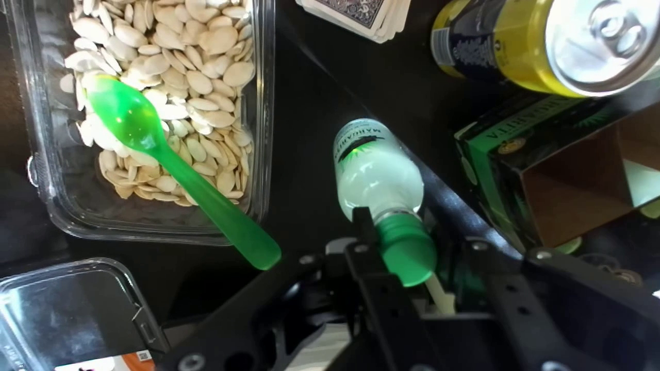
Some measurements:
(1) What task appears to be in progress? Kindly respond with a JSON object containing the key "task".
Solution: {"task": "The gripper appears to be reaching for or grasping the small bottle by its green cap."}
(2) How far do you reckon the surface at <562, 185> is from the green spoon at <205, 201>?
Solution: 9.3 inches
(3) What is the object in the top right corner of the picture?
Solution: It is a predominantly yellow beverage can with a silver top.
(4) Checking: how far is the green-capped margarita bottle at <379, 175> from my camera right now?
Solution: 7.6 inches
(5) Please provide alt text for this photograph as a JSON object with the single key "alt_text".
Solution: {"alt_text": "View from a gripper above a dark surface holding a small green-capped bottle, a clear container of pale seeds with a green spoon, a yellow can, playing cards and an open carton."}
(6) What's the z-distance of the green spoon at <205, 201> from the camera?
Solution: 9.3 inches
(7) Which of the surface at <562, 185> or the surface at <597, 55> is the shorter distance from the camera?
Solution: the surface at <597, 55>
